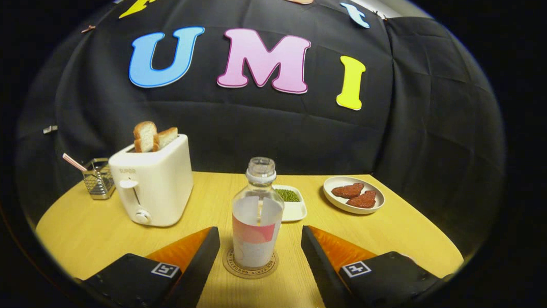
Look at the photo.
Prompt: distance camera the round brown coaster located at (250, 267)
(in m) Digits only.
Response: 0.191

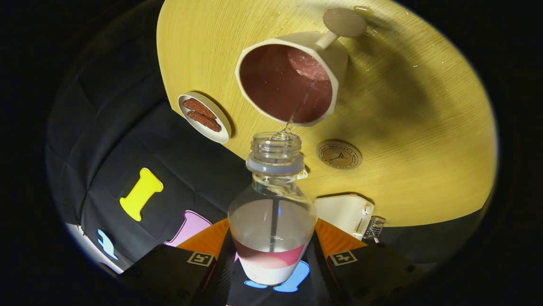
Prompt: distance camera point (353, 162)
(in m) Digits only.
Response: 0.287

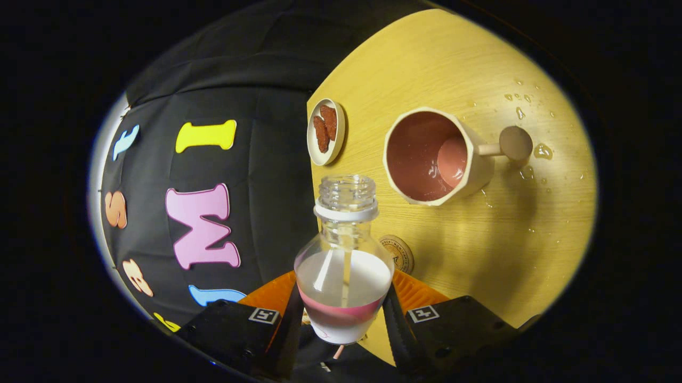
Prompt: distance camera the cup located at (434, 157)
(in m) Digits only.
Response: 0.182

